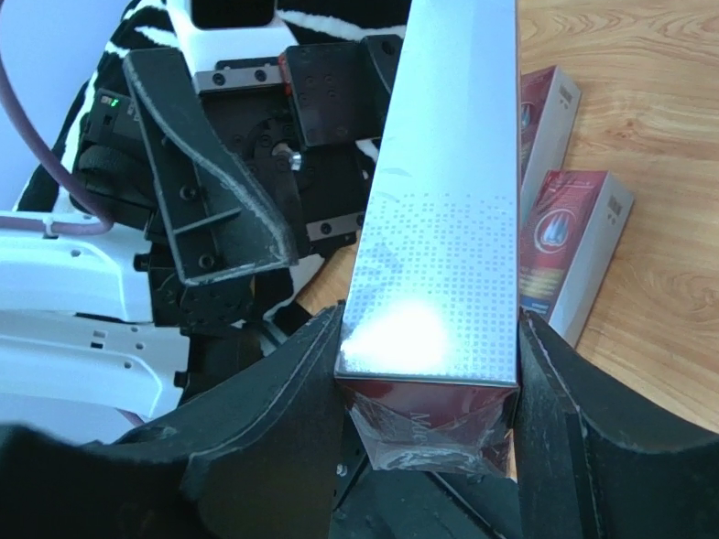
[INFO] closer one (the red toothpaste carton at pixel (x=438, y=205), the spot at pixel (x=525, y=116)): the red toothpaste carton at pixel (x=438, y=205)
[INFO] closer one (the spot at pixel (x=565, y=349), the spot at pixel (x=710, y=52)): the spot at pixel (x=565, y=349)
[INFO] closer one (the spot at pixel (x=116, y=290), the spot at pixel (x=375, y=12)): the spot at pixel (x=116, y=290)
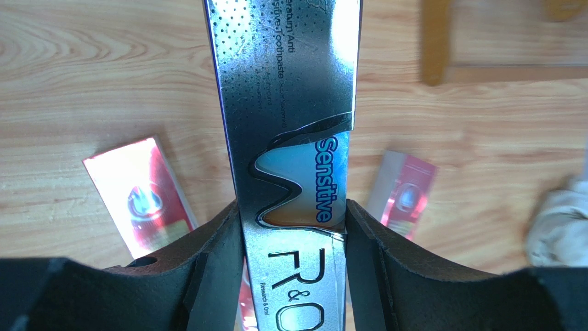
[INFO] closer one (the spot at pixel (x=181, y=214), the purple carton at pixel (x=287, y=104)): the purple carton at pixel (x=287, y=104)
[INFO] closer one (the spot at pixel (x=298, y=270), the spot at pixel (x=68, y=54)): the spot at pixel (x=298, y=270)
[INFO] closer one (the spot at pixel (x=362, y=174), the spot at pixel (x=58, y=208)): the spot at pixel (x=58, y=208)
